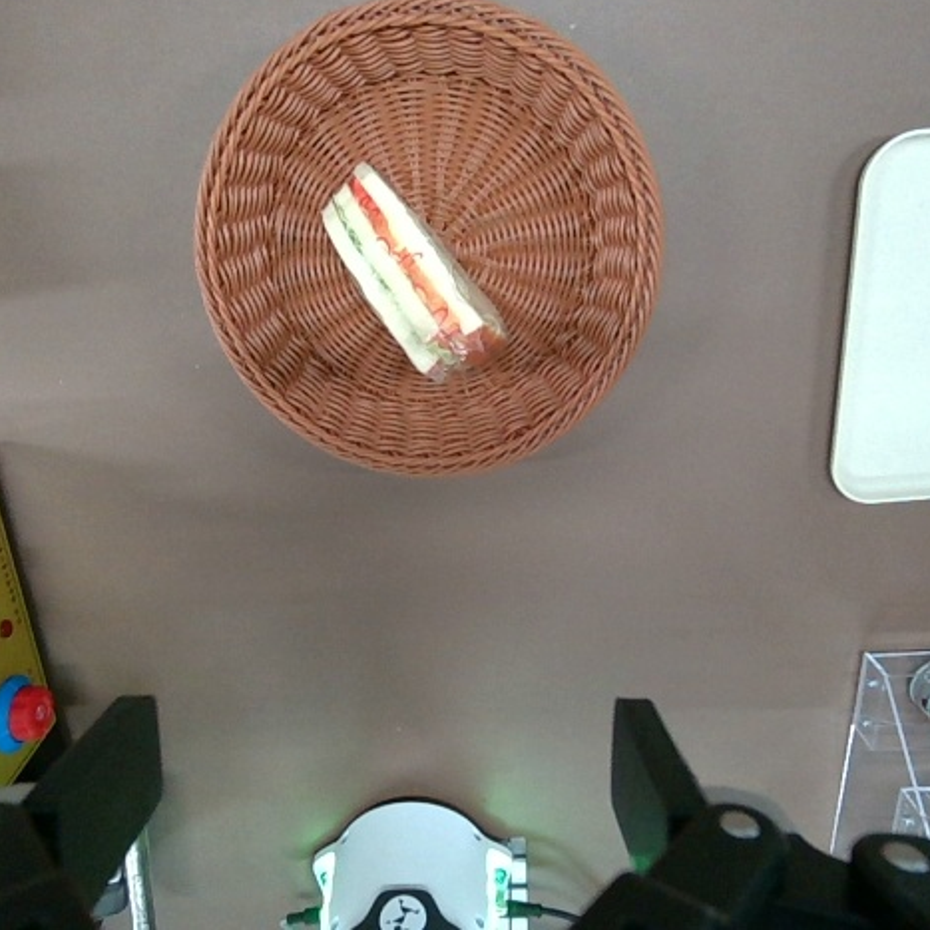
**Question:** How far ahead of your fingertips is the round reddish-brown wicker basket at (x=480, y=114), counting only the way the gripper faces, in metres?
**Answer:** 0.366 m.

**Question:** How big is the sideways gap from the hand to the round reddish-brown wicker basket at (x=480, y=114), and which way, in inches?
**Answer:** 1.3 in to the right.

